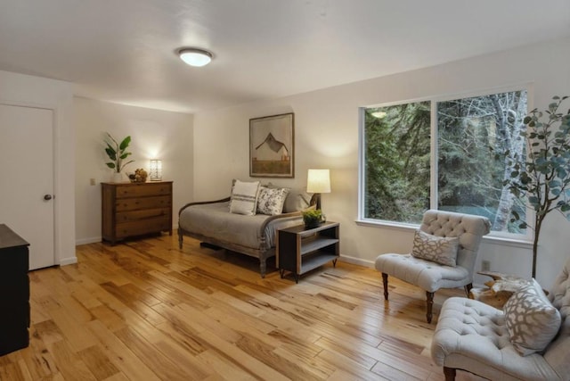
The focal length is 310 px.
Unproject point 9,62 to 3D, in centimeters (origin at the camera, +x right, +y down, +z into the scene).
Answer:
(-283, -131, 320)

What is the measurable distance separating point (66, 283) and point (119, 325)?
1364mm

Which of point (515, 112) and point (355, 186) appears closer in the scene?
point (515, 112)

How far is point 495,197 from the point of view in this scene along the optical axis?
10.1 feet

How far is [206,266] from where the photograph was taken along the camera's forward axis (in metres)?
3.90

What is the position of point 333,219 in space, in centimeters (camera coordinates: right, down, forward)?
(65, 40, 419)

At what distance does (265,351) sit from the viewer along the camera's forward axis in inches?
83.4

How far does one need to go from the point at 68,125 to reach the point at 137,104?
5.34 feet

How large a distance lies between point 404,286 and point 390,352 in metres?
1.28

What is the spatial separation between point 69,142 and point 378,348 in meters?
4.15

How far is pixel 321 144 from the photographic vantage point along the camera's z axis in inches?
167

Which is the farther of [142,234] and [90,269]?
[142,234]

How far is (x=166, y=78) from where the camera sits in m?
3.75

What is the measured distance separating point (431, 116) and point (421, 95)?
259 mm

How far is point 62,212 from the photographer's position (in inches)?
154

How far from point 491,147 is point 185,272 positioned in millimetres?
3564

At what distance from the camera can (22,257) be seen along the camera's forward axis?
217 centimetres

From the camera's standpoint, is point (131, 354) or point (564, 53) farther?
point (564, 53)

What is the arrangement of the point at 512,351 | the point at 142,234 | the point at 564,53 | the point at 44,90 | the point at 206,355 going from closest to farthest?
the point at 512,351
the point at 206,355
the point at 564,53
the point at 44,90
the point at 142,234

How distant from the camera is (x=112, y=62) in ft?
10.5

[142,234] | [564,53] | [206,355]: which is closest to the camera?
[206,355]

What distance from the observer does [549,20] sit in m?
2.30

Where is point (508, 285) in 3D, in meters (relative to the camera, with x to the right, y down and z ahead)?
(1.64, 0.69, 2.28)
